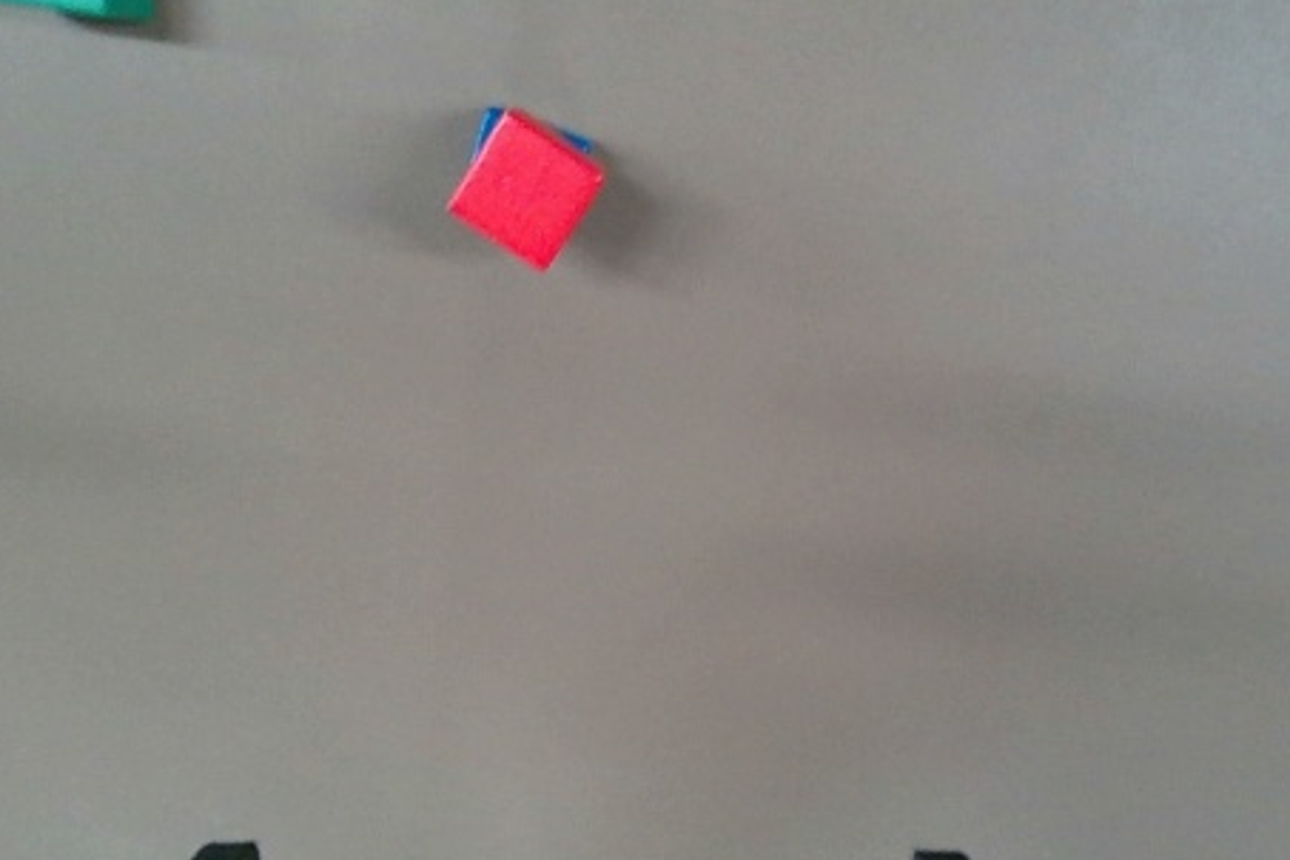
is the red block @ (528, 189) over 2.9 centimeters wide Yes.
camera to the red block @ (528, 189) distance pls Depth: 47.2 centimeters.
